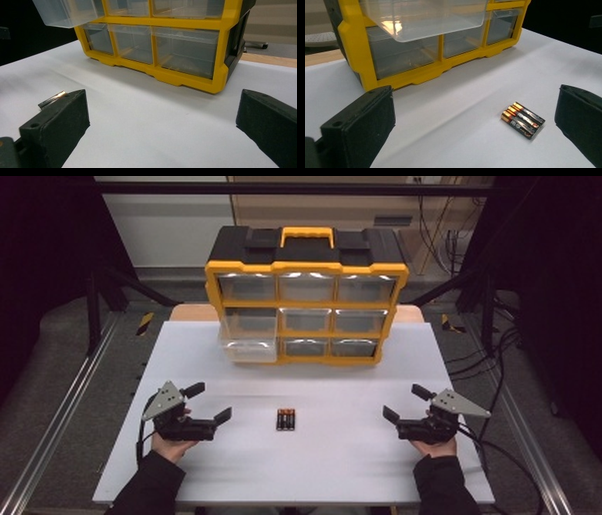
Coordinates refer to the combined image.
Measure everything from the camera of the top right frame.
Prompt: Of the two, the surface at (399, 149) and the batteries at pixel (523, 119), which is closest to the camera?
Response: surface at (399, 149)

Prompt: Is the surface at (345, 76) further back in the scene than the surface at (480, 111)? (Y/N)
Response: Y

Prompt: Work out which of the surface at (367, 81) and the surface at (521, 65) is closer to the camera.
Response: surface at (367, 81)

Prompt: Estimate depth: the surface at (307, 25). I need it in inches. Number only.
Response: 40.9

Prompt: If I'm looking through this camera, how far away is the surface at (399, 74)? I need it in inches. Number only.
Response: 10.8

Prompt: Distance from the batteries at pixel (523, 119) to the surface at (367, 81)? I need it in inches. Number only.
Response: 8.8

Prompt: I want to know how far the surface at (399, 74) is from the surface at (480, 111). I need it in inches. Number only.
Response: 5.6

